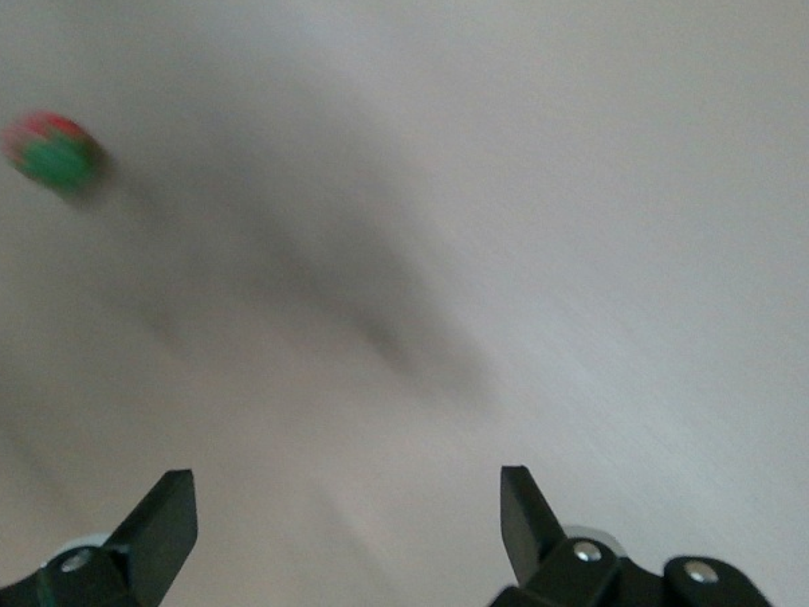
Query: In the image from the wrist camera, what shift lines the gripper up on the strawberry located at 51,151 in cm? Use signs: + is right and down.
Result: -13.3, -11.1
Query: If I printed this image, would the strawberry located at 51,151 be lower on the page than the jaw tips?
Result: no
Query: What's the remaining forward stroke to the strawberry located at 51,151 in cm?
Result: 7.5
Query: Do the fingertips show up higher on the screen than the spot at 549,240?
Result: no
